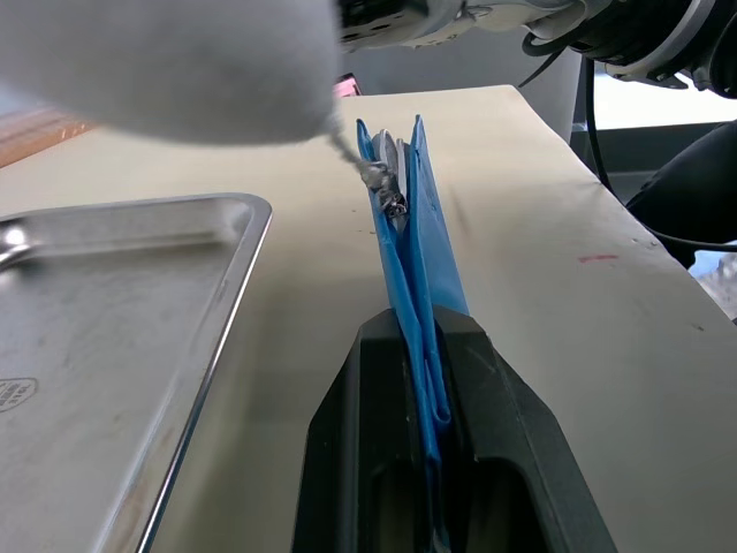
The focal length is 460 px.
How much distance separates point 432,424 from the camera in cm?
6.3

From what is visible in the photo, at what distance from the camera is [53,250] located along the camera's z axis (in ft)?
0.942

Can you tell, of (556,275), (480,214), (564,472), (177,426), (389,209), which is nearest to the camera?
(564,472)

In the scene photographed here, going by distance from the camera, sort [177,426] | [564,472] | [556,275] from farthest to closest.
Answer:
[556,275] → [177,426] → [564,472]

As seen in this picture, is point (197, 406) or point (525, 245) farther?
point (525, 245)

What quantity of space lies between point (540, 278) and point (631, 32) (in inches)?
5.05

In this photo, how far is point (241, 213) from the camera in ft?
0.892

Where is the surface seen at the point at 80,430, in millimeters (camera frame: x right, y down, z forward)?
(-102, 54, 158)

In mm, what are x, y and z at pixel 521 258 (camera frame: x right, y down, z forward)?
(77, -9, 231)

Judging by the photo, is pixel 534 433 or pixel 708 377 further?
pixel 708 377

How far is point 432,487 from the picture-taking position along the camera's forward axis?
6.1cm

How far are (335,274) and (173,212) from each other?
126mm

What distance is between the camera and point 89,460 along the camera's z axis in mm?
146

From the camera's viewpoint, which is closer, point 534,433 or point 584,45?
point 534,433

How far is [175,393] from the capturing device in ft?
0.517

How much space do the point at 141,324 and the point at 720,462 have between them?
222mm

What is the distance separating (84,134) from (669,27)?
650 mm

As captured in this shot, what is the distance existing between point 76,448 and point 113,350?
5.2 cm

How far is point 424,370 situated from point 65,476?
0.137 m

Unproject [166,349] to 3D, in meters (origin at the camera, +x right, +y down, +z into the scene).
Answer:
(-0.085, 0.031, 0.189)

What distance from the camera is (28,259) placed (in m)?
0.284

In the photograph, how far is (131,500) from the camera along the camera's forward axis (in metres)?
0.124

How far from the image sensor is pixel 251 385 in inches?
6.63
